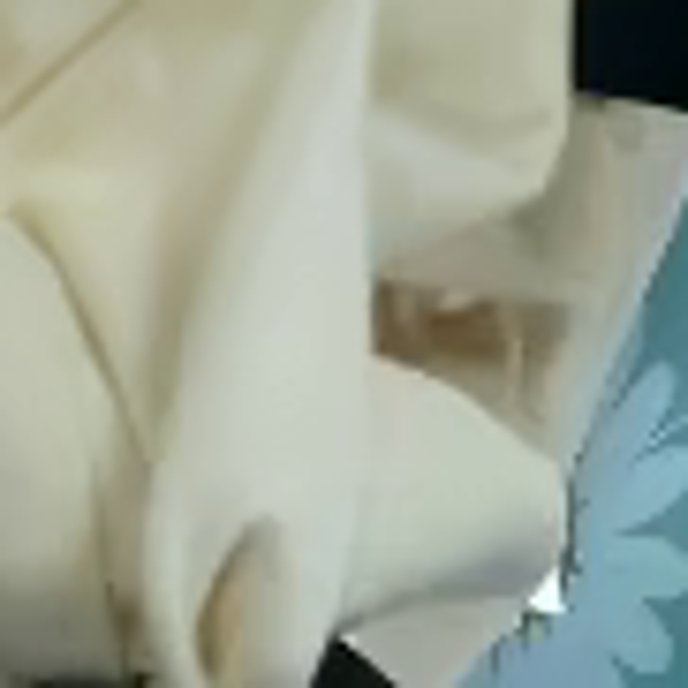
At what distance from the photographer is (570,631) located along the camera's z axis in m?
0.379

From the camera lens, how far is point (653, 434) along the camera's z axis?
1.286 feet

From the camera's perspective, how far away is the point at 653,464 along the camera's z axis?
0.393 m

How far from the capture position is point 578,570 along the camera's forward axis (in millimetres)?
379

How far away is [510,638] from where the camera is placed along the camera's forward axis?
0.367 meters

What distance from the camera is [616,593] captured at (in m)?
0.388

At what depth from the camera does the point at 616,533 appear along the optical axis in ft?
1.267

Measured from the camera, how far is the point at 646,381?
0.389m
